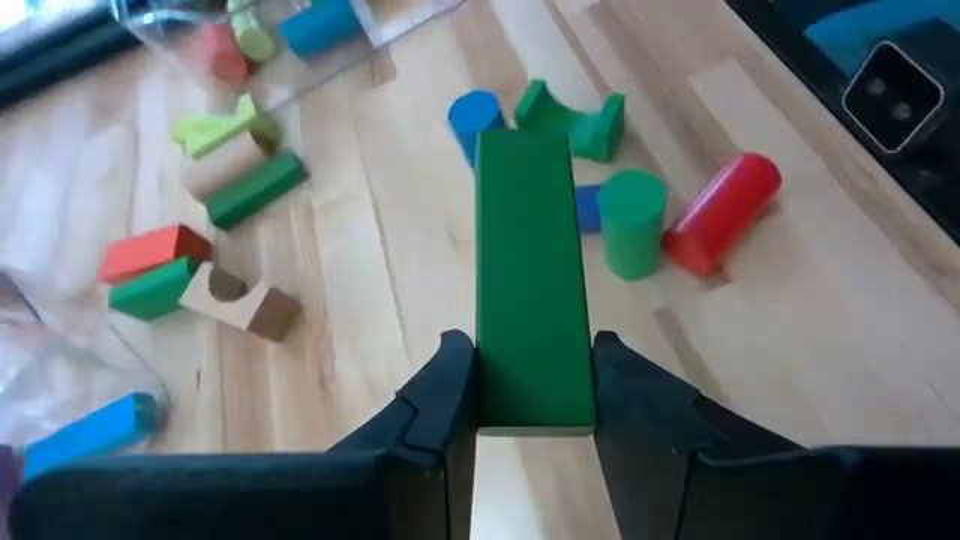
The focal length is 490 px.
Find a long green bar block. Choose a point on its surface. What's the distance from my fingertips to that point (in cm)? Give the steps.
Where the fingertips would meet: at (529, 359), depth ≈ 11.0 cm
Long green bar block: at (528, 285), depth ≈ 10.5 cm
Ahead = object depth - fingertip depth = 10.5 - 11.0 = -0.5 cm
Right of the fingertips ≈ -0.1 cm
Down from the fingertips ≈ -1.7 cm
Total distance = √(ahead² + right² + down²) = √((-0.5)² + (-0.1)² + (-1.7)²) = 1.8 cm
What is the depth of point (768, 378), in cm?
22.3
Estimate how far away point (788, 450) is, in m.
0.06
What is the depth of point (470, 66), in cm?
36.4
